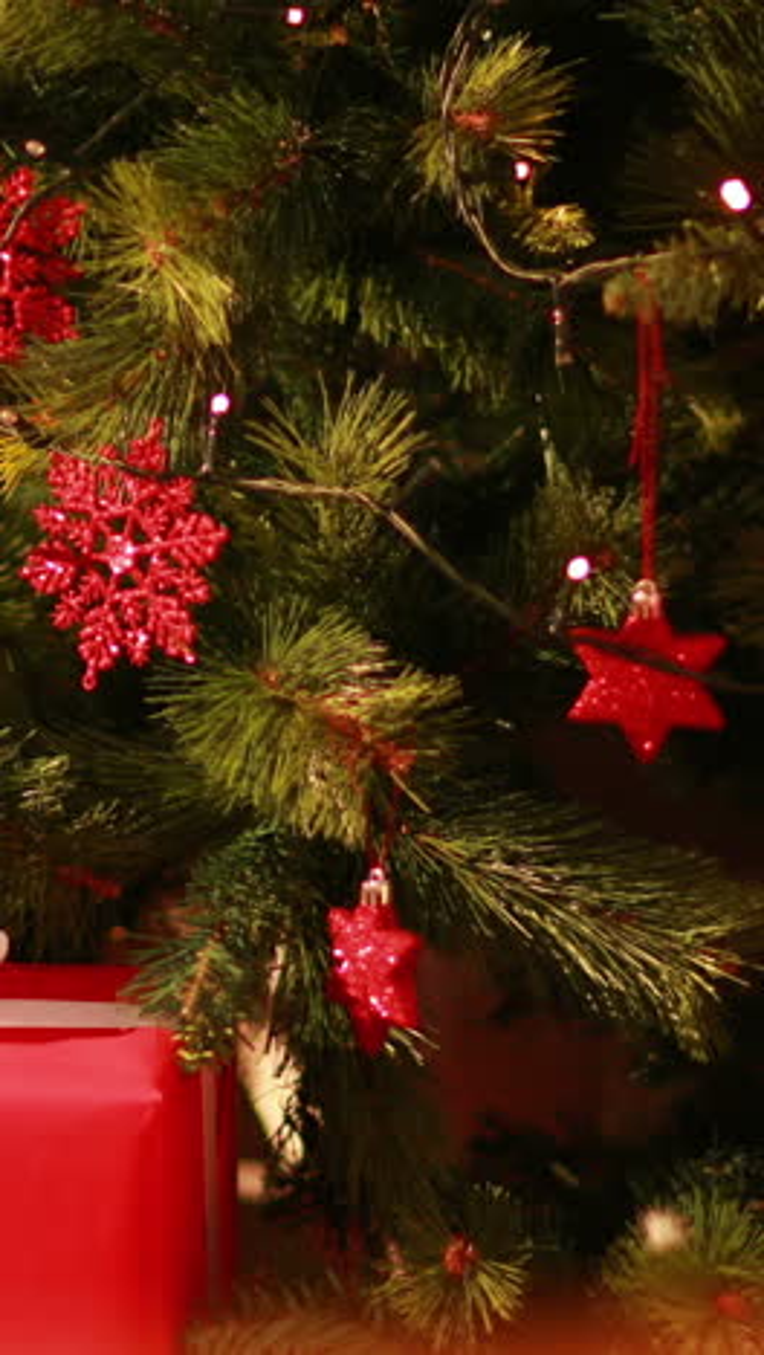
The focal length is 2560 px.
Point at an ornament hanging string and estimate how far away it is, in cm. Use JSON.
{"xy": [649, 421], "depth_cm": 97.9}
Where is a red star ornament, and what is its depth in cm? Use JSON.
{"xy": [374, 971], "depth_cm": 102.8}
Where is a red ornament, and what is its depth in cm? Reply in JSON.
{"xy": [122, 554], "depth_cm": 105.4}
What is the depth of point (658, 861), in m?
1.081
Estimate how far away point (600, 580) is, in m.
1.071
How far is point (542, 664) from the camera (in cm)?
113.8
